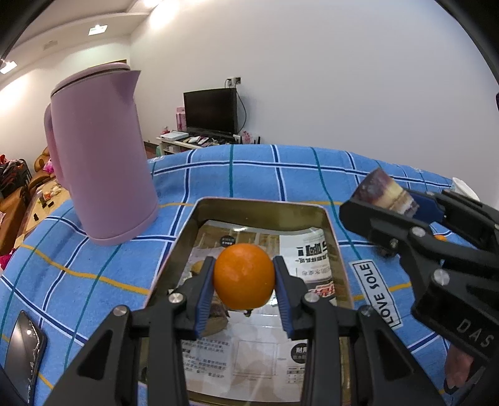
Operator: Would shoving the pink kettle rightward bring it closer to the middle of the picture?
Options: no | yes
Robot: yes
Operator: Suppose the orange @ (243, 272) and the pink kettle switched positions. On which side of the pink kettle would the orange @ (243, 272) then be, left or right?
Options: right | left
Robot: left
